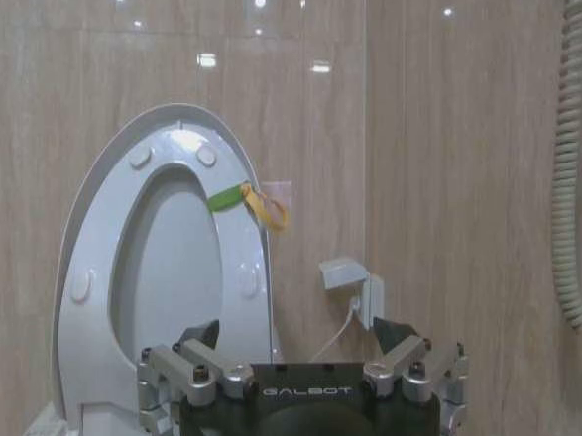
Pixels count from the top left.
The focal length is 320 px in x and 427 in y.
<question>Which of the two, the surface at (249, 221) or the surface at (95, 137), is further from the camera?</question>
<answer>The surface at (95, 137)</answer>
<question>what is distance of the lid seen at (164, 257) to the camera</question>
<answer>Roughly 63 cm</answer>
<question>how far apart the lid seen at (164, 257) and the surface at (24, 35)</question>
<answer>Roughly 68 cm</answer>
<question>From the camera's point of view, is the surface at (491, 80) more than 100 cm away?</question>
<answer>No</answer>
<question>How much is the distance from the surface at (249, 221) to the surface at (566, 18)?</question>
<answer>Roughly 47 cm</answer>
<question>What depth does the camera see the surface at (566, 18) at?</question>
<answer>Roughly 31 cm</answer>
